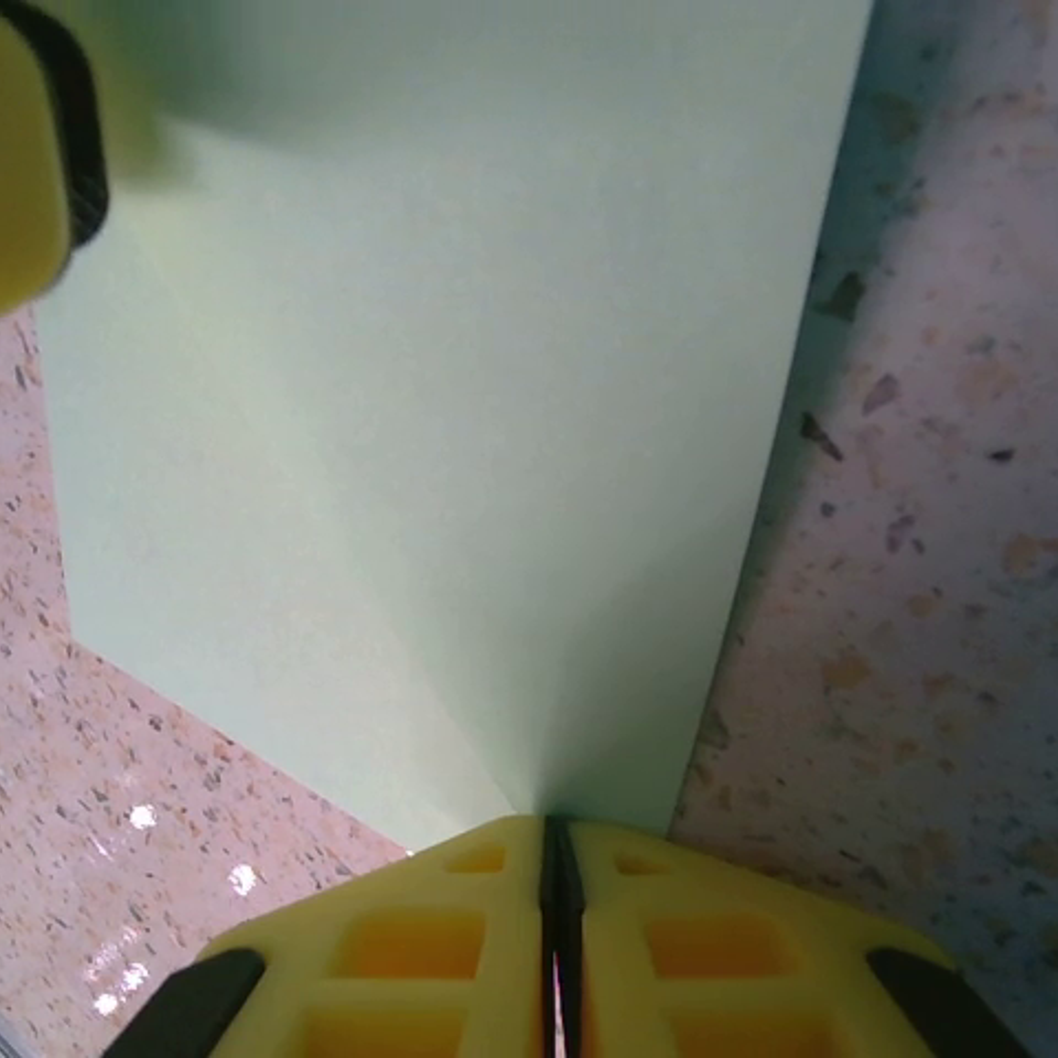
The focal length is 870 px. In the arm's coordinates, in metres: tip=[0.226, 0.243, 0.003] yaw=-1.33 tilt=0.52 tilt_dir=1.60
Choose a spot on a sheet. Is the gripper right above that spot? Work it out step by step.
Sheet: at (461, 397)
Spot straight below the gripper: (563, 857)
Gap right in the image ≈ -0.008 m
Gap up in the image ≈ 0.049 m
Image right, in the arm's axes = (cos(yaw), sin(yaw)) = (cos(-1.33), sin(-1.33)) = (0.238, -0.971)
Image up, in the arm's axes = (-sin(yaw), cos(yaw)) = (0.971, 0.238)
Move = gap right · image right + gap up · image up = -0.008 · (0.238, -0.971) + 0.049 · (0.971, 0.238) = (0.046, 0.019) m
New position = tip + move = (0.226, 0.243) + (0.046, 0.019) = (0.272, 0.262) m
Length of the move = √(0.046² + 0.019²) = 0.050 m
Lined up (within 0.02 m)? 0.050 ≥ 0.02, so no
